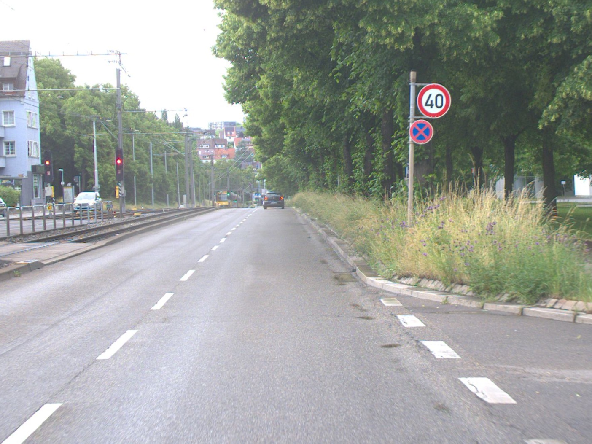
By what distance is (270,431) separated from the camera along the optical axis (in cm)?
937

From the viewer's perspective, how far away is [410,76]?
102 ft

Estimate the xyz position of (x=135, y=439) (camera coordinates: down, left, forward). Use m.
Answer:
(1.36, 1.01, 9.11)

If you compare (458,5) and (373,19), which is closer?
(373,19)

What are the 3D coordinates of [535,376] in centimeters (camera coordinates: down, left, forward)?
(131, -205, 1238)

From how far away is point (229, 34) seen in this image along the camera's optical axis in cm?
3986

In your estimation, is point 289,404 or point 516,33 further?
point 516,33

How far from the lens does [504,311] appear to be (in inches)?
722

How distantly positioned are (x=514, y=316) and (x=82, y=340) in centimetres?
557

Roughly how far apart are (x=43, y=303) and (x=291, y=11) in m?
13.7

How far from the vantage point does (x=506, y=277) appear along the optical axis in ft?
63.2

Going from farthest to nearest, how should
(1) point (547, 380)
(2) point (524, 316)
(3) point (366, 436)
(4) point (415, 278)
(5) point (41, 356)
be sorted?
1. (4) point (415, 278)
2. (2) point (524, 316)
3. (5) point (41, 356)
4. (1) point (547, 380)
5. (3) point (366, 436)

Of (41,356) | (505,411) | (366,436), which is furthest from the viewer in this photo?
(41,356)

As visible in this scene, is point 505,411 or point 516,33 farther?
point 516,33

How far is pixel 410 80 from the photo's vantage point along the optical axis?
29798 mm

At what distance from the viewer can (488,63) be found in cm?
3375

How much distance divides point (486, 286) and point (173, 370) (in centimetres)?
792

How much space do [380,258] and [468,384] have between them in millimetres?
16175

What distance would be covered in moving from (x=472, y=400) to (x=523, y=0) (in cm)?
2005

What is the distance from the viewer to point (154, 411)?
10.3m

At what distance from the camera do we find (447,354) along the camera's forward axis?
45.7 ft

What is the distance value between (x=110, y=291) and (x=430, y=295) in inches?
197

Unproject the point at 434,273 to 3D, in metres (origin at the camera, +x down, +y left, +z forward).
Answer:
(0.76, -2.09, 21.70)
